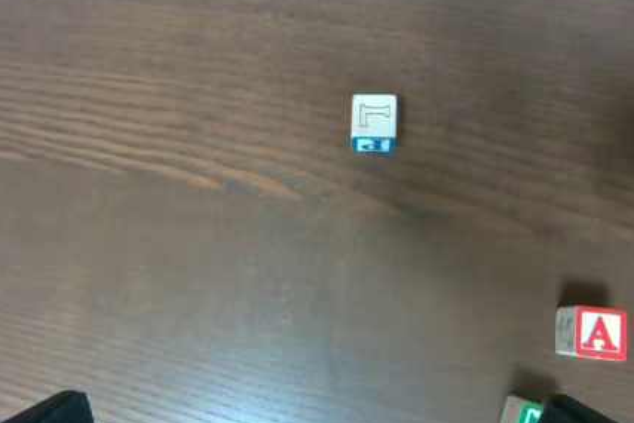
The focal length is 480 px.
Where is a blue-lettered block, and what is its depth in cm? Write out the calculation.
Location: (373, 106)
Opposite edges: (374, 95), (374, 152)
Size in the image = 152 - 95 = 57 px
Real size: about 3.8 cm
Distance = focal length * real size / size in the image = 480 * 3.8 / 57 = 32.0 cm
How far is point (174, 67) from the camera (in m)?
0.376
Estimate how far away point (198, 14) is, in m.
0.382
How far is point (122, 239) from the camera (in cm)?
35.7
